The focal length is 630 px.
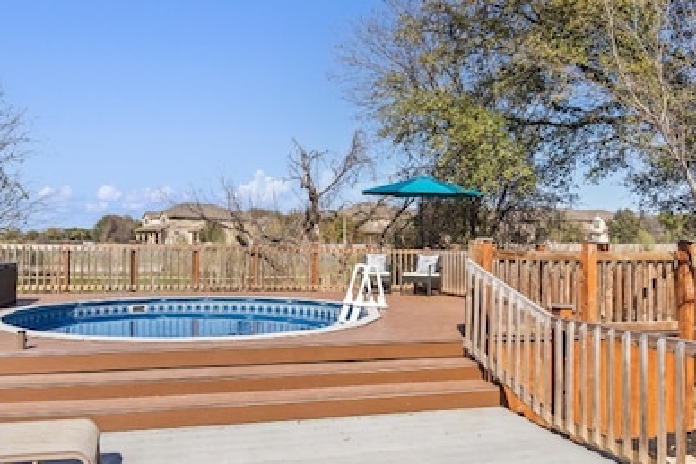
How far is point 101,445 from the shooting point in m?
4.22

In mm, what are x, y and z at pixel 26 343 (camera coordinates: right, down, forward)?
(-2929, 1013, 5481)

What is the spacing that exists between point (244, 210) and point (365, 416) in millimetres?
13678

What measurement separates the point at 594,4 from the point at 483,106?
544cm

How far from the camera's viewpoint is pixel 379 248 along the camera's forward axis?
14805mm

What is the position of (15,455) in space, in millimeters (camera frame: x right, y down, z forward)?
(-1589, 1073, 2865)

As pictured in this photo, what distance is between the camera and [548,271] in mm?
6920

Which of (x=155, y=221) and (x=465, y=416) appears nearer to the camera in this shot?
(x=465, y=416)

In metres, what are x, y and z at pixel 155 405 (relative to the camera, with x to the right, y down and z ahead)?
(-1.50, 1.35, 4.76)

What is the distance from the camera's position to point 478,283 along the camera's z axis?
6.02 meters

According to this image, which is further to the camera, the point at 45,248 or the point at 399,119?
the point at 399,119

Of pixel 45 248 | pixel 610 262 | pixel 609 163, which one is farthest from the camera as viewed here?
pixel 609 163

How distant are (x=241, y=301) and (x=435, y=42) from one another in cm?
913

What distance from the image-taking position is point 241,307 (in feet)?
38.2

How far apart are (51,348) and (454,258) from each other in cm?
879

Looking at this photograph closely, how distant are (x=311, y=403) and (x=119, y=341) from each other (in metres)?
2.05

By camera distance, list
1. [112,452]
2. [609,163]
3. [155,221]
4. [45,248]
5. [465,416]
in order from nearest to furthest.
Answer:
[112,452] → [465,416] → [45,248] → [609,163] → [155,221]

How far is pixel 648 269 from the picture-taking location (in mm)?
7195

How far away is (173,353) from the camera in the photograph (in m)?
5.38

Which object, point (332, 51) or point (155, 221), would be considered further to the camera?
point (155, 221)

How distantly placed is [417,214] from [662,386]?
15.0 metres

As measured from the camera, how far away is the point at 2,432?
3178 mm

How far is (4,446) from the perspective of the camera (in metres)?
2.95
